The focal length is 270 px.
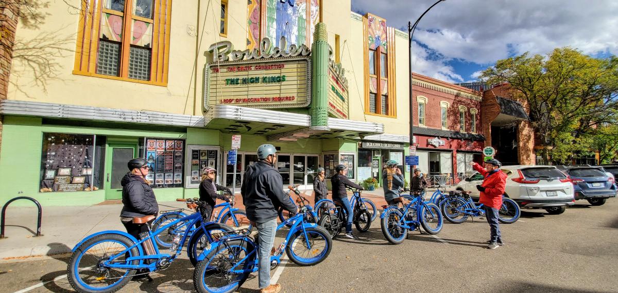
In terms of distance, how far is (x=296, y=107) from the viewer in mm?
12211

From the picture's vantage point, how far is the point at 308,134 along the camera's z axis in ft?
44.3

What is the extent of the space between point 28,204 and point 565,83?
3122cm

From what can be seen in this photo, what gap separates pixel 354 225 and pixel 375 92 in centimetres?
1225

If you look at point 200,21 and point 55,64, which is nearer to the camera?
point 55,64

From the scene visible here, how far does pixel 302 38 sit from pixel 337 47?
7.57 ft

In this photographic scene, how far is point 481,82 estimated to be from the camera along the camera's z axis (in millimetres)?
25703

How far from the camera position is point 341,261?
15.4ft

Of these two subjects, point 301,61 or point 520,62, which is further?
point 520,62

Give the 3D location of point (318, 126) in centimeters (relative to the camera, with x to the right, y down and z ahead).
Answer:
(42, -88, 1187)

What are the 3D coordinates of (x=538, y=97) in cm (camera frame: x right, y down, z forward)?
(1817, -389, 2127)

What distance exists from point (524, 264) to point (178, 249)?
557 centimetres

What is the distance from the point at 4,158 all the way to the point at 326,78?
12028 millimetres

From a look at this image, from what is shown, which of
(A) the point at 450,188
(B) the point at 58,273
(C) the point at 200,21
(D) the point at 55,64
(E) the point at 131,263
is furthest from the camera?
(A) the point at 450,188

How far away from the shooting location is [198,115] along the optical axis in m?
12.0

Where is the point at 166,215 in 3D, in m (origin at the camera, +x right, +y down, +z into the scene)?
(-2.99, 1.44, 5.63)

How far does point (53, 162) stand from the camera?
9.93 metres

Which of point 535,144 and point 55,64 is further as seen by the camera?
point 535,144

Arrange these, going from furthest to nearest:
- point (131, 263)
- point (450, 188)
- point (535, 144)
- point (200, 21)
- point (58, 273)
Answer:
1. point (535, 144)
2. point (450, 188)
3. point (200, 21)
4. point (58, 273)
5. point (131, 263)

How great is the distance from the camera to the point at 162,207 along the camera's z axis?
31.8ft

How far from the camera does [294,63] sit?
12.3m

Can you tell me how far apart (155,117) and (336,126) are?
25.4ft

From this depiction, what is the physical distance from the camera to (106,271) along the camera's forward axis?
3557 mm
